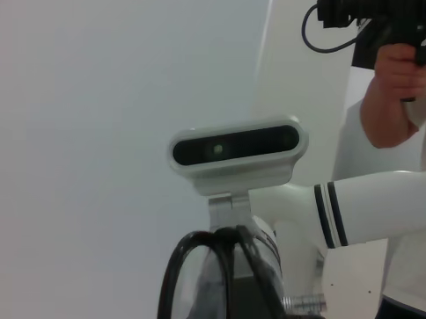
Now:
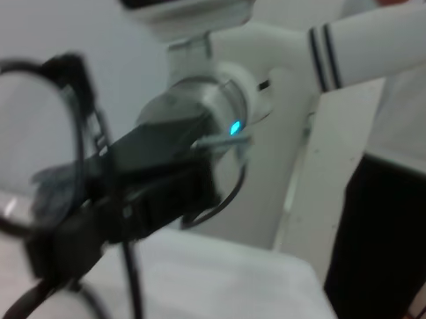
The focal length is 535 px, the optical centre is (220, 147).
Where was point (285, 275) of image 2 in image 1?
out of view
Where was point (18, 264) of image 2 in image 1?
out of view
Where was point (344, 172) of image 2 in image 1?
[362, 306]
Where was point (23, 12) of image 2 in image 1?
[42, 178]
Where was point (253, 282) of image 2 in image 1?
out of view
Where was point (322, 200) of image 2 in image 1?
out of view
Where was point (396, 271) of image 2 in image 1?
out of view
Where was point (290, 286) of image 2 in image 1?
out of view
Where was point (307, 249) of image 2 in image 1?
out of view
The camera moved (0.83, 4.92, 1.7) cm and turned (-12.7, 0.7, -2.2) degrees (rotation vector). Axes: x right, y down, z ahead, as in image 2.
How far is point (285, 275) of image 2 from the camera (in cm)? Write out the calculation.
Match in image 1: out of view, so can't triangulate
Estimated depth ≈ 69.6 cm
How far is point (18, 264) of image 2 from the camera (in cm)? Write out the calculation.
Match in image 1: out of view, so can't triangulate
Estimated depth ≈ 54.9 cm
